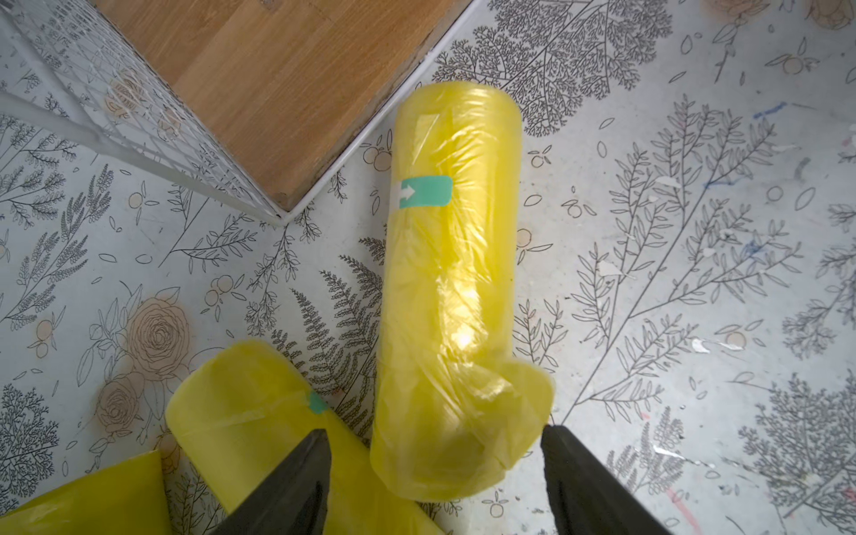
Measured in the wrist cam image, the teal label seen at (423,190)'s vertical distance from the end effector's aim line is 2.4 inches up.
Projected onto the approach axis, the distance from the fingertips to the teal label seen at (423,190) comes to 1.9 inches.
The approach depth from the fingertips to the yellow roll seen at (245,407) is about 0.6 inches.
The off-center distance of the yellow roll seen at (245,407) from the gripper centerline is 2.7 inches to the left.
